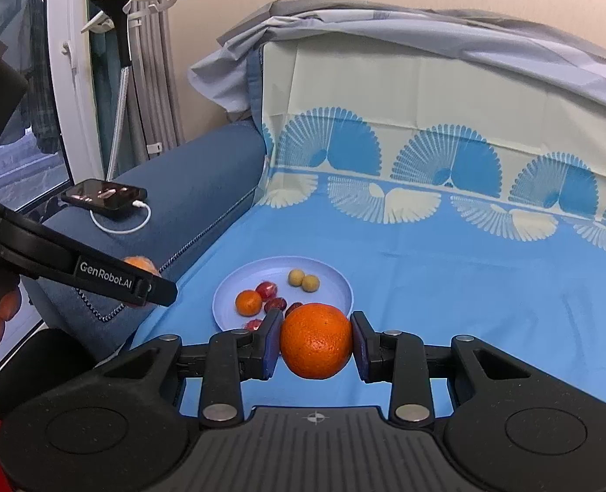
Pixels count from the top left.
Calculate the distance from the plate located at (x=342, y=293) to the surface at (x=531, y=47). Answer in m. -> Roughly 0.708 metres.
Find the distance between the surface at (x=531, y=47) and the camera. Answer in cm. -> 51.0 centimetres.
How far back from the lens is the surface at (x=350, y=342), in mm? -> 124 millimetres or so.
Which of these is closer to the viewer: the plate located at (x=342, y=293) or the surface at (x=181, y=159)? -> Should be the plate located at (x=342, y=293).
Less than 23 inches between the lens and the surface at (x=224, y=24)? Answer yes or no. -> no
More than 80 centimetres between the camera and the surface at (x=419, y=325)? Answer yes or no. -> no
